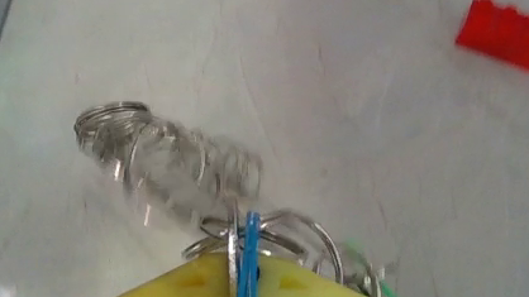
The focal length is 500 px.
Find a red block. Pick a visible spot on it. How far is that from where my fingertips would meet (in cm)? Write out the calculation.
Where the fingertips would meet: pixel (242, 285), depth ≈ 9.3 cm
Red block: pixel (503, 33), depth ≈ 31.9 cm
Forward = object depth - fingertip depth = 31.9 - 9.3 = 22.6 cm
Right of the fingertips ≈ 17.2 cm
Down from the fingertips ≈ -7.7 cm
Straight-line distance = √(forward² + right² + down²) = √(22.6² + 17.2² + (-7.7)²) = 29.4 cm
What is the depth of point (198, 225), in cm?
25.6
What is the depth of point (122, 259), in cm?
24.6
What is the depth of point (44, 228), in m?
0.254
